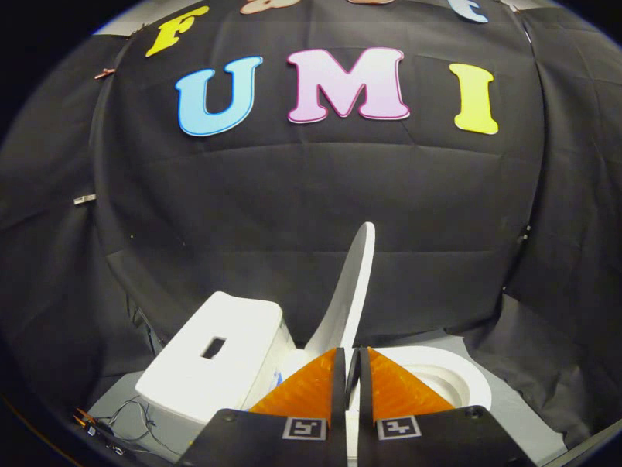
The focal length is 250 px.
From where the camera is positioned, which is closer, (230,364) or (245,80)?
(230,364)

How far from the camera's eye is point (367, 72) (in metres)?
0.627

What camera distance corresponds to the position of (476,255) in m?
0.804

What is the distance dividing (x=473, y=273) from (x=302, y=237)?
704mm

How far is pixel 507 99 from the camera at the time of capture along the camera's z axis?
0.539 metres

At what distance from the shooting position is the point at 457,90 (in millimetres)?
586

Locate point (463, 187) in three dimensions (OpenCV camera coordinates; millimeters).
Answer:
(505, -185, 717)

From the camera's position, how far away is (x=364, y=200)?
801mm

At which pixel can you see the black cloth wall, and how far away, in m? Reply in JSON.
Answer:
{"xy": [316, 191], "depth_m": 0.816}

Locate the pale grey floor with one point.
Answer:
(517, 417)

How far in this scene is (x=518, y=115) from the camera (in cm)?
55.1

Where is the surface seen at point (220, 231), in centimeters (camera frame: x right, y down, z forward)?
(-35.1, -0.9, 92.1)

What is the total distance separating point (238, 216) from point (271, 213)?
12.8 centimetres

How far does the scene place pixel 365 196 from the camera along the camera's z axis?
0.794 metres

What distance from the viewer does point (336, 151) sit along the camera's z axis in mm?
753

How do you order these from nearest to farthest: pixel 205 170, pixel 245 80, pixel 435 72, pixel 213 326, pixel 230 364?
pixel 230 364 → pixel 213 326 → pixel 435 72 → pixel 245 80 → pixel 205 170

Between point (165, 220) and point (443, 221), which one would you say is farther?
point (165, 220)

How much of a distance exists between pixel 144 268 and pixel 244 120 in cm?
89.9

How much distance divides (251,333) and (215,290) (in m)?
0.636
